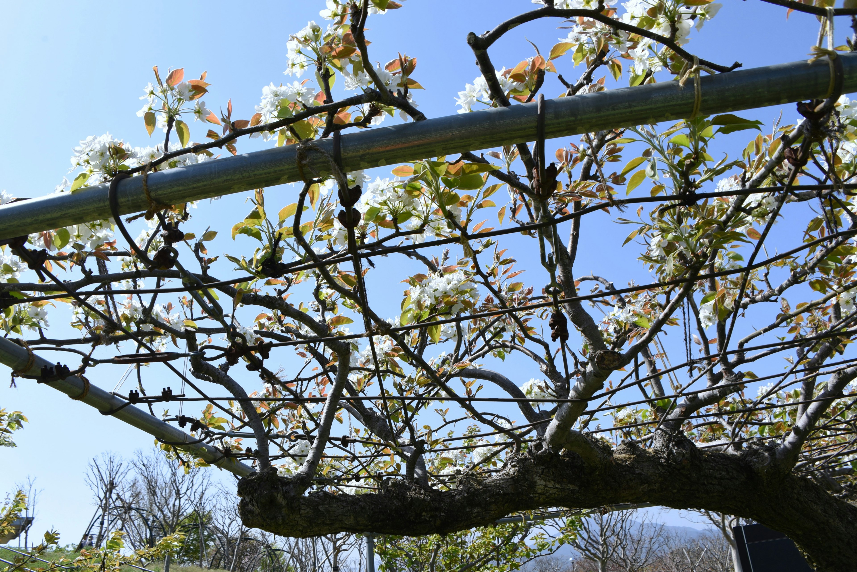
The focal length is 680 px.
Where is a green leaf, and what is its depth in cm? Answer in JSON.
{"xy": [734, 123], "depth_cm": 81.8}
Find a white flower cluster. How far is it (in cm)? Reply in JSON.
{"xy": [123, 153], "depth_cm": 102.4}
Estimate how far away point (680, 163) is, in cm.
90.1
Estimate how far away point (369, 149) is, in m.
0.728
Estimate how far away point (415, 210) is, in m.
0.957
